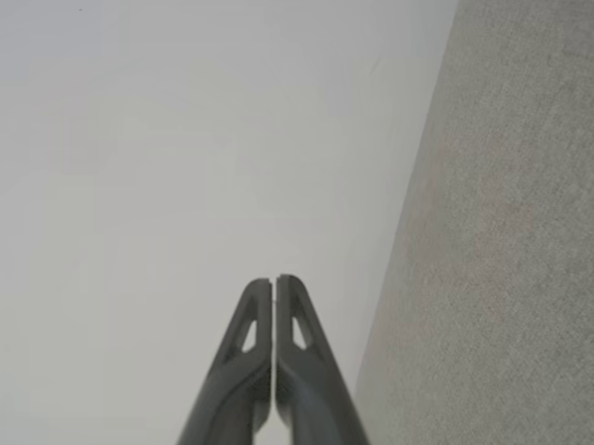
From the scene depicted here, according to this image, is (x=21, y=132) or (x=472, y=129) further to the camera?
(x=21, y=132)

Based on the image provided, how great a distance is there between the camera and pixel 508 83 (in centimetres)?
26.2

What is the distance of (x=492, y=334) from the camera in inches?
10.31

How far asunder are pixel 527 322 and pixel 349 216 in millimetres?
419

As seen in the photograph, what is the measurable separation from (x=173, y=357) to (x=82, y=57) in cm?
43.9

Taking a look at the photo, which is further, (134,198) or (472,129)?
(134,198)

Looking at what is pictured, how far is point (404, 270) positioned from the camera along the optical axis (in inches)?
17.00

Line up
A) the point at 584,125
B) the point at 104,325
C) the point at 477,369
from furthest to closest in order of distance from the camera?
the point at 104,325
the point at 477,369
the point at 584,125

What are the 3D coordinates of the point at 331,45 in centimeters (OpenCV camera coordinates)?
(4.0, -21.0, 54.1)

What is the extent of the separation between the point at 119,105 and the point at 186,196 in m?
0.141

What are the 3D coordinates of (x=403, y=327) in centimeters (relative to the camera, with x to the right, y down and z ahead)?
(9.3, 9.3, 41.4)

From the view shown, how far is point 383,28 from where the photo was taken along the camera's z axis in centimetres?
53.3

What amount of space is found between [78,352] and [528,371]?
66.1cm

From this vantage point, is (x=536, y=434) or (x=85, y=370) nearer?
(x=536, y=434)

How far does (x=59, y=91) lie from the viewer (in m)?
0.524

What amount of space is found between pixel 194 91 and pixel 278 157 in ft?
0.442

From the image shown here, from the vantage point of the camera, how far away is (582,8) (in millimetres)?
205

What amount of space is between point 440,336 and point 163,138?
40.4 cm

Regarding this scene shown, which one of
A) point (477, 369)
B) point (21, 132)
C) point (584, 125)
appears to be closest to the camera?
point (584, 125)

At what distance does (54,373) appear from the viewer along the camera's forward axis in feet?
2.325

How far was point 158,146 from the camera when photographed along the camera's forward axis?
56.9cm

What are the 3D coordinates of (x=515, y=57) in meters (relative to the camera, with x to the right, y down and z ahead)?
(0.121, -0.092, 0.259)

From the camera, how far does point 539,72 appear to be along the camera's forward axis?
234mm
